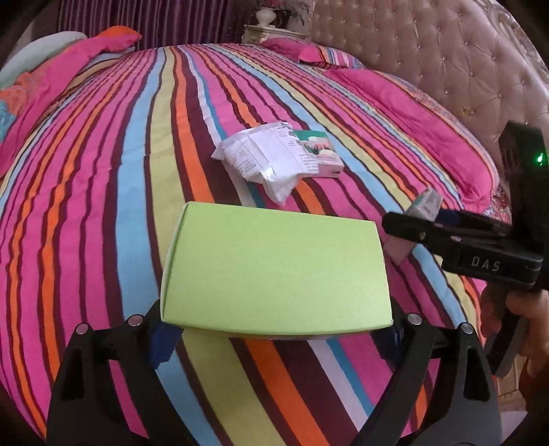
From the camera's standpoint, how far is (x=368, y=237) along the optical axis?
0.080 m

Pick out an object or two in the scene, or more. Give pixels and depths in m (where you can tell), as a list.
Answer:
- lime-green box (275, 268): 0.068 m
- packet (264, 161): 0.163 m
- pack (323, 154): 0.222 m
- tufted headboard (429, 62)

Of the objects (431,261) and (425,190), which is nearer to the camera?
(425,190)

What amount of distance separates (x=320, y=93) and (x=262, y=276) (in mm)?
537

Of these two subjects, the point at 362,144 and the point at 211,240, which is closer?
the point at 211,240

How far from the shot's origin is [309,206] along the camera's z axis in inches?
7.99

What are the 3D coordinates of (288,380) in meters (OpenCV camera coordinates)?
(0.009, 0.103, 0.109)

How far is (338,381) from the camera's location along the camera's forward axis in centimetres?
11.2

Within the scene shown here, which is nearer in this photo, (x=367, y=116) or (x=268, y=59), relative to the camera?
(x=367, y=116)

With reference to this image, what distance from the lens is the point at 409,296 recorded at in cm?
16.4

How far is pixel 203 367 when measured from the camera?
0.104m

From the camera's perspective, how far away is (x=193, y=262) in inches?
2.56

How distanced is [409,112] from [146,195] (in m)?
0.681

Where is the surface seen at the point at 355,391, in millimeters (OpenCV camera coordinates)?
(59, 122, 108)

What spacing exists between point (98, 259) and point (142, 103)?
0.291 metres

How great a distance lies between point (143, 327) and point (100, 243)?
0.406 ft

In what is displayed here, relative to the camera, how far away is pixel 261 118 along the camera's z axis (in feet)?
0.954

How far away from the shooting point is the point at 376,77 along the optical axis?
54.9 cm
